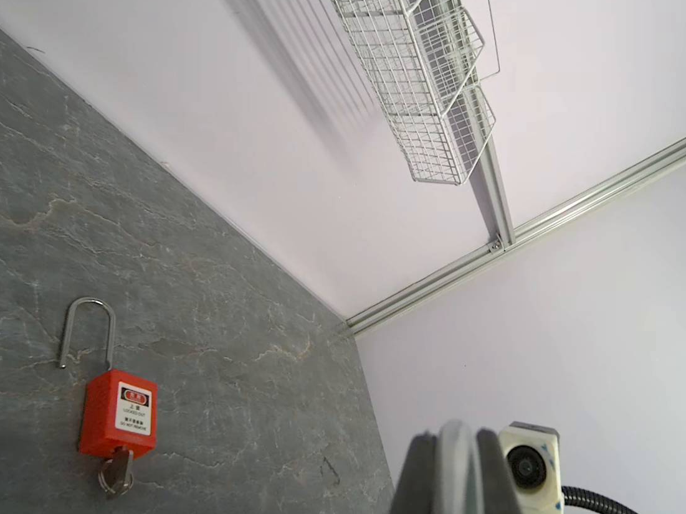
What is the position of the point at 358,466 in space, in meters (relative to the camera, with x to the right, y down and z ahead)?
(0.032, 0.287, 0.658)

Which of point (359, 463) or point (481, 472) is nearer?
point (481, 472)

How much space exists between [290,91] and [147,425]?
1.233 ft

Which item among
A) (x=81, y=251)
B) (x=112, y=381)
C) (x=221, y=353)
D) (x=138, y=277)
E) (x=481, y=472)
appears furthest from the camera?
(x=221, y=353)

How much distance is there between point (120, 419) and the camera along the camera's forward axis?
0.322 metres

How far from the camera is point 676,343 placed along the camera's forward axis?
2.217ft

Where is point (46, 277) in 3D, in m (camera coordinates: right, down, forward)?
(-0.195, 0.011, 0.349)

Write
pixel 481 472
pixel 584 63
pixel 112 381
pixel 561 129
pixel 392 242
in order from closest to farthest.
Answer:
pixel 481 472, pixel 112 381, pixel 584 63, pixel 561 129, pixel 392 242

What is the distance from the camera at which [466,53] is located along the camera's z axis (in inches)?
19.87

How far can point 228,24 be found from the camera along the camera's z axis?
47.9 centimetres

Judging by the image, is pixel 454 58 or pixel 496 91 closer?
pixel 454 58

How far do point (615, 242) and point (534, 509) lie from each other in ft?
2.542

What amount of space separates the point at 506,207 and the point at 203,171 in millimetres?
519

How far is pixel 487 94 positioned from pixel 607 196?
45.4cm

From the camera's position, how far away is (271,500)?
45.4cm

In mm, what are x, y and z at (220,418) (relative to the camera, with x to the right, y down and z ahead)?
(-105, 138, 441)

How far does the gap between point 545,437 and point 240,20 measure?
475 millimetres

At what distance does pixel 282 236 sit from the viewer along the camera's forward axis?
28.46 inches

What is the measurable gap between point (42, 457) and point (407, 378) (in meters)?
0.672

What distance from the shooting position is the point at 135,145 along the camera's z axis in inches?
20.21

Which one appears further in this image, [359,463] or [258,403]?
[359,463]

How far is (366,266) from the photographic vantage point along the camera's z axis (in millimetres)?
849

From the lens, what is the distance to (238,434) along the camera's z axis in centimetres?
45.2
